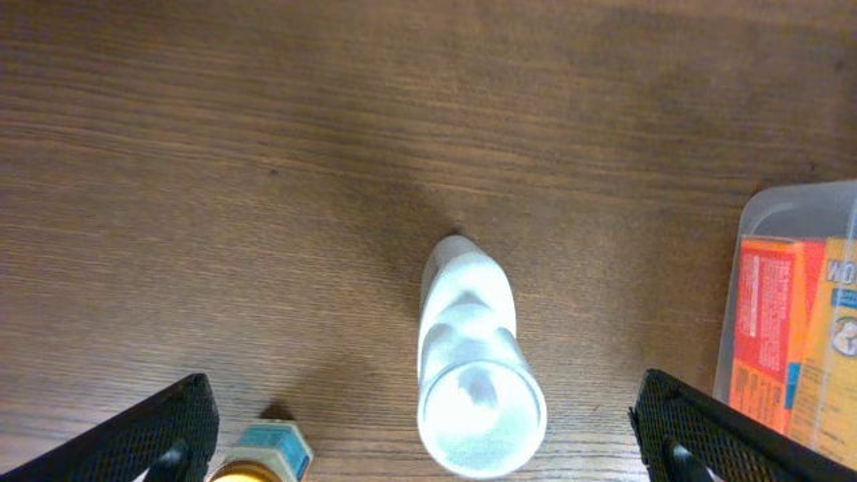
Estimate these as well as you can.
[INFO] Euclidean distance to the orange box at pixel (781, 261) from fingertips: 20 centimeters
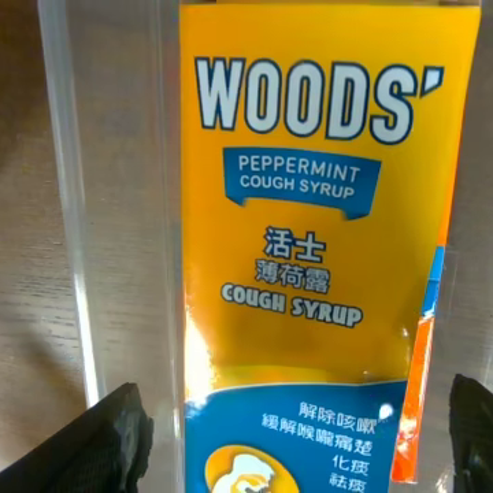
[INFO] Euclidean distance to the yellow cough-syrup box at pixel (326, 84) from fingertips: 7 centimeters
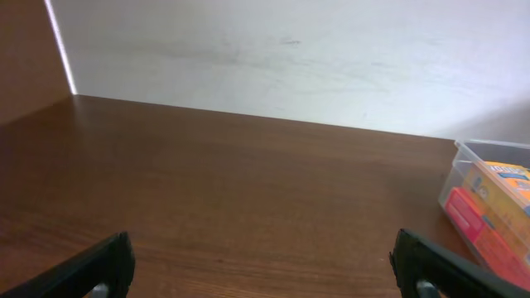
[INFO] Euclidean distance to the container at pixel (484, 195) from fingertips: 35 centimeters
